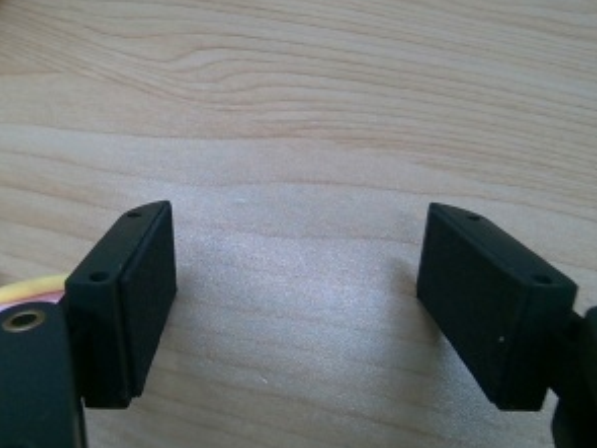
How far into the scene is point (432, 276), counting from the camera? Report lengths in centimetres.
Its depth is about 9.0 centimetres.
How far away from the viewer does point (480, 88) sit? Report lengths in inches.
5.7 inches from the camera.
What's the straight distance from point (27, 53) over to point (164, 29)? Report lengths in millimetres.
46 millimetres
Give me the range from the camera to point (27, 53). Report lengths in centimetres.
It's about 13.7 centimetres away.
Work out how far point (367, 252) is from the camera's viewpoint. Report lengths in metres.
About 0.114 metres.
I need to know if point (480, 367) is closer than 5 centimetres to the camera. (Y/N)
N
